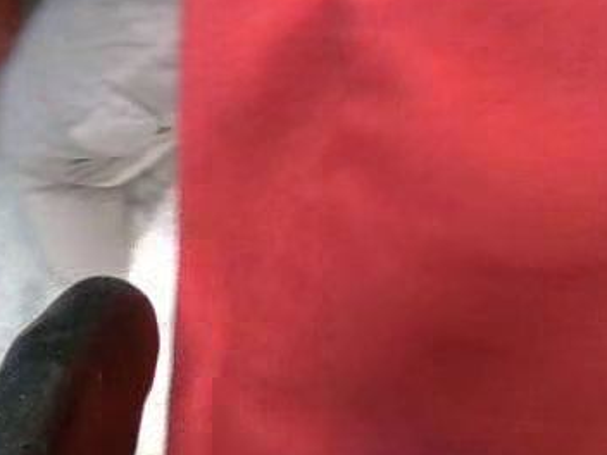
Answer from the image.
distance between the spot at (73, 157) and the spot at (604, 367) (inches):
23
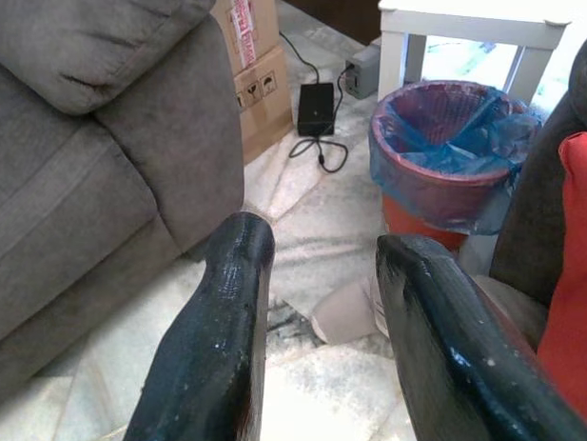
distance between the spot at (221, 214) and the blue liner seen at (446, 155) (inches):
17
